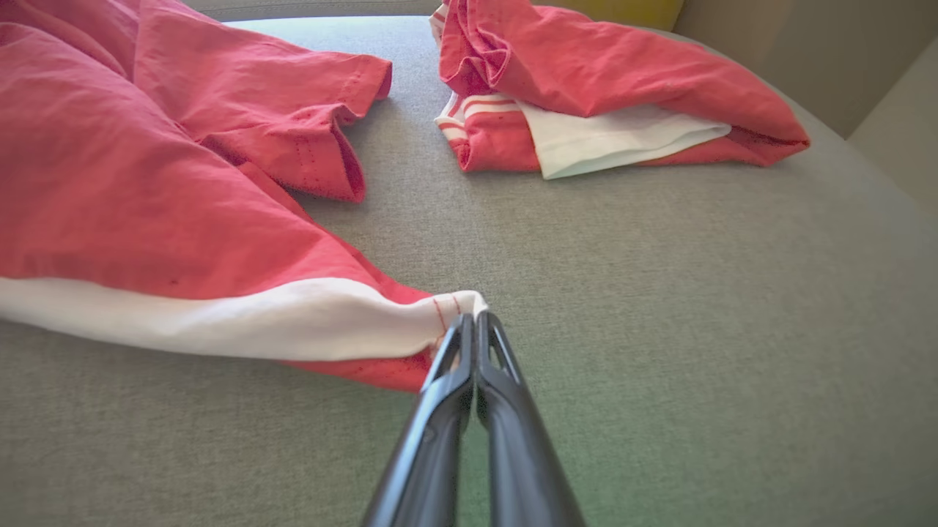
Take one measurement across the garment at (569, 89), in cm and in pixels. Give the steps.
Physical size ~ 19.8 cm
Opposite edges: (452, 89), (771, 89)
Apparent size = 771 - 452 = 319 px
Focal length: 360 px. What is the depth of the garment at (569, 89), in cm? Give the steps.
Distance from the camera = focal length * physical size / apparent size = 360 * 19.8 / 319 = 22.3 cm
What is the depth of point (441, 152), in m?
0.19
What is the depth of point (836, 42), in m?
0.42
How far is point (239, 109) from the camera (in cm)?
16.5
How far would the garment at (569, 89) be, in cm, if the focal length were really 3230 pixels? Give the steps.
Distance from the camera = focal length * physical size / apparent size = 3230 * 19.8 / 319 = 200.5 cm
